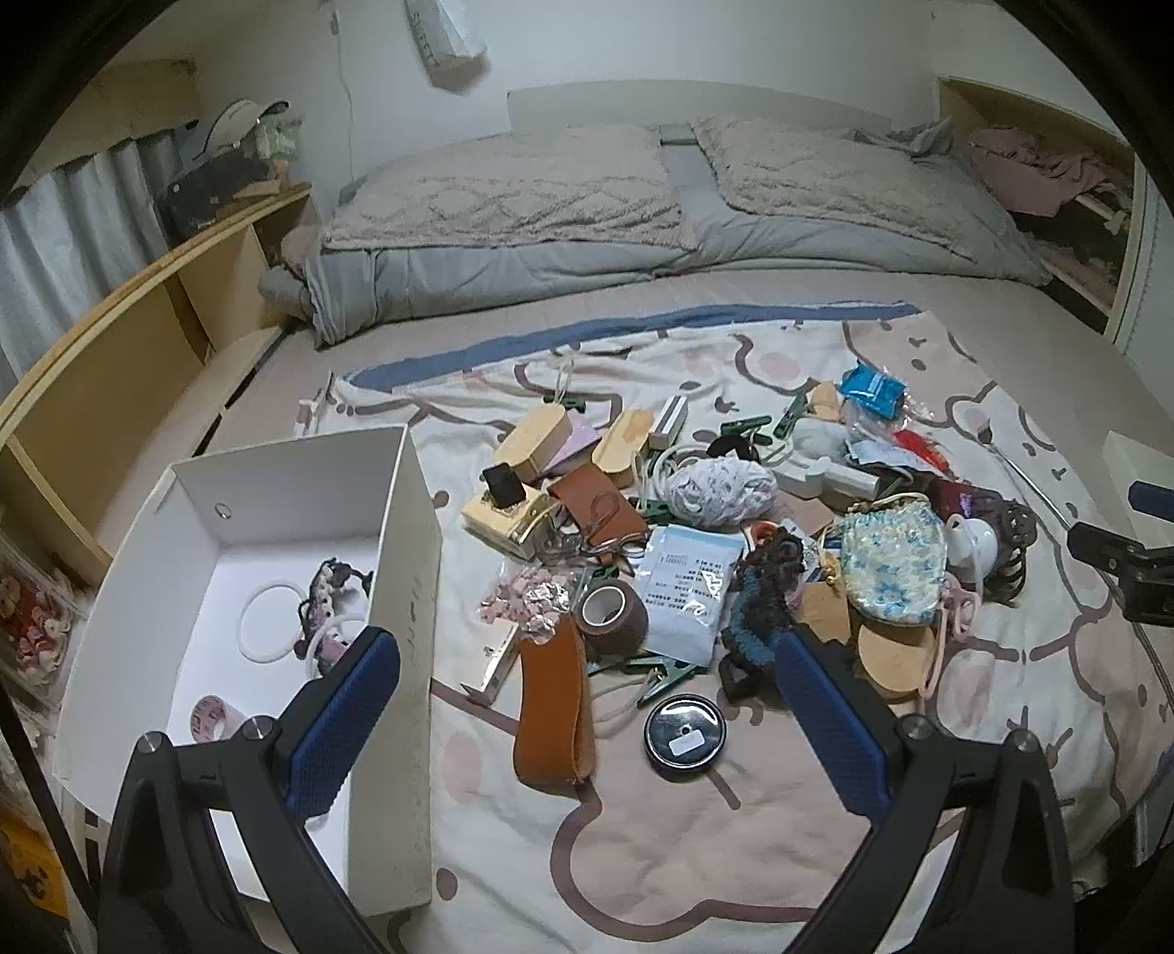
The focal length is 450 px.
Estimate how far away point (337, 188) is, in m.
0.832
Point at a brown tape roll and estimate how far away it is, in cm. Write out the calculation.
Position in the image: (609, 614)
Edges: (591, 587), (633, 653)
Span in pixels = sqrt((633 - 591)^2 + (653 - 587)^2) = 78 px
True span: about 5.0 cm
Distance = focal length * true span / span in pixels = 450 * 5.0 / 78 = 28.8 cm
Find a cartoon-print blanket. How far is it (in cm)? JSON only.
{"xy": [723, 859], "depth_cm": 18.2}
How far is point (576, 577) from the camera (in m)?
0.318
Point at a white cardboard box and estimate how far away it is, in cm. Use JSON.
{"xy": [352, 498], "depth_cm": 33.5}
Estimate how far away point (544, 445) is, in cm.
39.5
